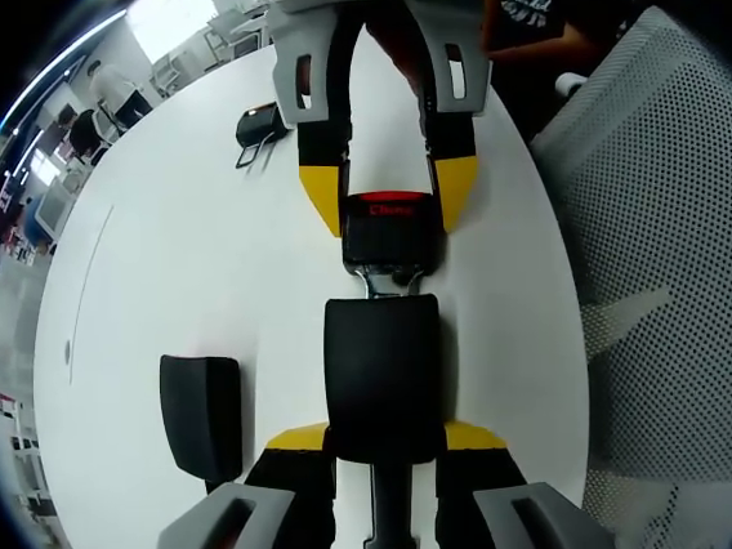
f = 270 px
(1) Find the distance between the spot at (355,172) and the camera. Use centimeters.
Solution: 18.7 cm.
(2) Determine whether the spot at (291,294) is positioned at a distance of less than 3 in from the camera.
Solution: No.
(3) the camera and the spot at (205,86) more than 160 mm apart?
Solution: Yes.
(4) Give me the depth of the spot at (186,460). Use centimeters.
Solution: 10.5 cm.
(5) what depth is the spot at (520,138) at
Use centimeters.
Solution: 17.8 cm.
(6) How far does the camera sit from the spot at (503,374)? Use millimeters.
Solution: 121 mm.
